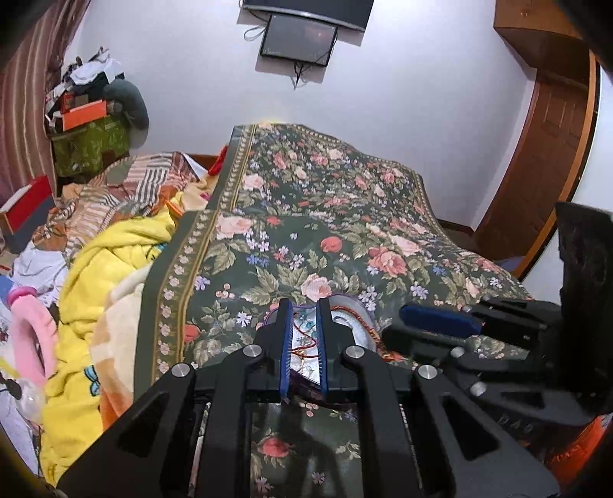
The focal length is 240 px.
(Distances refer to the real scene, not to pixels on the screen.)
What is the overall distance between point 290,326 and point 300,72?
1498 mm

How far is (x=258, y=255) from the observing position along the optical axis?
274 millimetres

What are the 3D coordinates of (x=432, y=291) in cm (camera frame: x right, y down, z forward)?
(16.8, 6.0, 28.2)

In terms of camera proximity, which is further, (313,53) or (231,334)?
(313,53)

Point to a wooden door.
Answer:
[544,161]

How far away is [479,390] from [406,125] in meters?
1.744

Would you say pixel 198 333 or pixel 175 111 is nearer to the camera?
pixel 198 333

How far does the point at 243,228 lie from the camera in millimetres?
297

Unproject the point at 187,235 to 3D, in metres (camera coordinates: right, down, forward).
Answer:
(-0.162, -0.016, 0.289)

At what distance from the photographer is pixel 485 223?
1836 millimetres

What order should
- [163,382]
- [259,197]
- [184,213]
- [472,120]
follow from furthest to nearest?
[472,120] > [259,197] > [184,213] > [163,382]

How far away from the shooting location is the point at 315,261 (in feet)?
0.928

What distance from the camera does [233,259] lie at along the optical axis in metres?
0.257

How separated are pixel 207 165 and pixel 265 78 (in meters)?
0.762

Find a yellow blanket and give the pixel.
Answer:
[104, 276]

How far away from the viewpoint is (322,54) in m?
1.015

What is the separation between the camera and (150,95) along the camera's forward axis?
102.5 centimetres

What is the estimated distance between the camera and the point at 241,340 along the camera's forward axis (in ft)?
0.625

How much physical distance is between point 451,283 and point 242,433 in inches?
13.72
